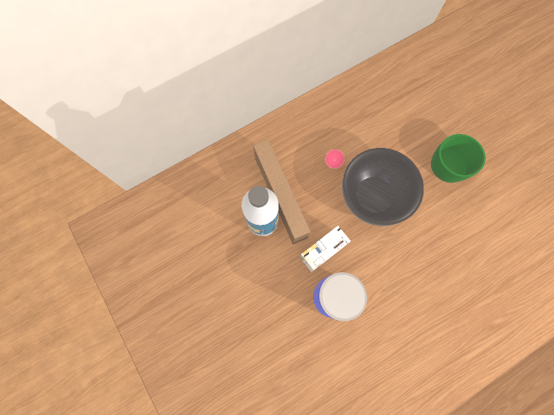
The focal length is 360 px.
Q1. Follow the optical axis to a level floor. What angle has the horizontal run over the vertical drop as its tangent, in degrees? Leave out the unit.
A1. 15

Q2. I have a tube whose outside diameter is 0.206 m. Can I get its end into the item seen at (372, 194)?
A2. No.

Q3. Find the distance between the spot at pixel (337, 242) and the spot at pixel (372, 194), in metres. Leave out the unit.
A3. 0.135

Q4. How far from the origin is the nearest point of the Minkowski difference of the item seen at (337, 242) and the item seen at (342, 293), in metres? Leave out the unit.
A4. 0.022

